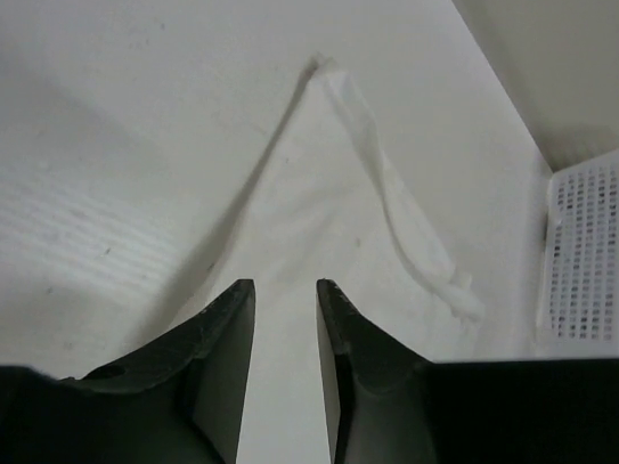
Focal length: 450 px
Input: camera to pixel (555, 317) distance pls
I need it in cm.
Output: Approx. 61.9 cm
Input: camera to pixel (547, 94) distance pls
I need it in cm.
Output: Approx. 61.4 cm
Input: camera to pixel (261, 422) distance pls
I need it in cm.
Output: Approx. 25.5 cm
